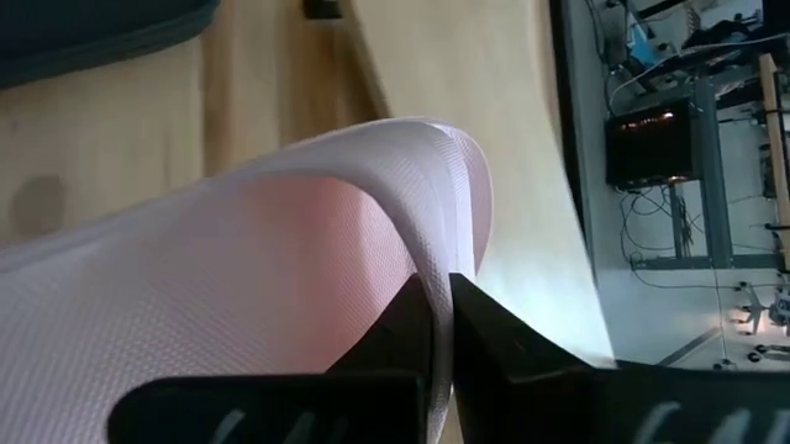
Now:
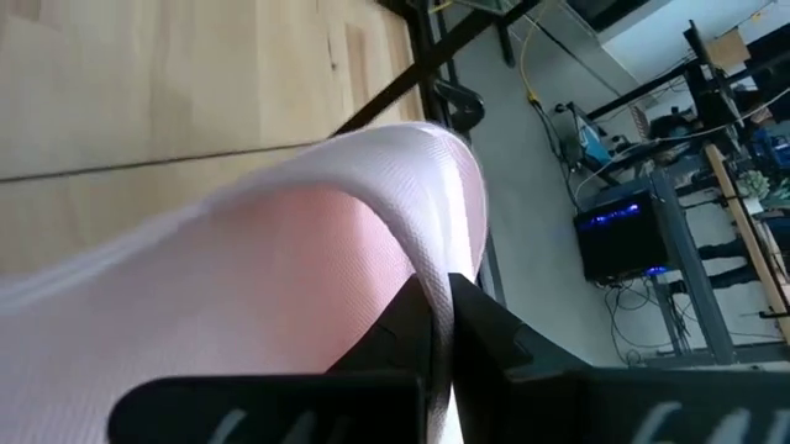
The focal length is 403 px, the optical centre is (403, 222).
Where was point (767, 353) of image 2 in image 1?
[762, 260]
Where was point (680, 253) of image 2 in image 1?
[704, 166]
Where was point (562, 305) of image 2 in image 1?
hidden
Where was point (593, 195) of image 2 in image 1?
[629, 100]
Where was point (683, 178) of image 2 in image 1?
[728, 86]
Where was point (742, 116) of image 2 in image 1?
out of view
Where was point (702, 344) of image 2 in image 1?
[703, 252]
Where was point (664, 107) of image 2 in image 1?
[725, 12]
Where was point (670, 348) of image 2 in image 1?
[672, 252]
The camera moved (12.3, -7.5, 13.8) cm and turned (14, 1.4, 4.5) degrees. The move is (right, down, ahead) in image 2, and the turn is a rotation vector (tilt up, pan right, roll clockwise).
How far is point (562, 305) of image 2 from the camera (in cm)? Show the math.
In image 1: hidden, so can't triangulate
Depth ≈ 226.2 cm
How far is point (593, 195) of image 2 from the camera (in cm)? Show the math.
In image 1: (629, 100)
Lens distortion: small
With the camera's turn undone = (629, 100) rotated by (-14, -1.4, -4.5) degrees = (600, 187)
Parallax in y = 187 − 195 = -8 px, too small to triangulate
Depth ≈ 290.8 cm
